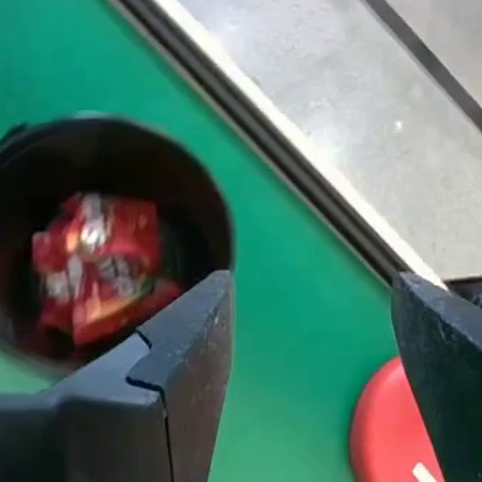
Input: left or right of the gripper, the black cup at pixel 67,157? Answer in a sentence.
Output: To reach the black cup at pixel 67,157, the hand has to go left.
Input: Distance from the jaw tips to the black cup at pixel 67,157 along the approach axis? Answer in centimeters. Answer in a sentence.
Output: Depth-wise, along the approach, the black cup at pixel 67,157 lies in front of the fingers by 18.9 centimeters.
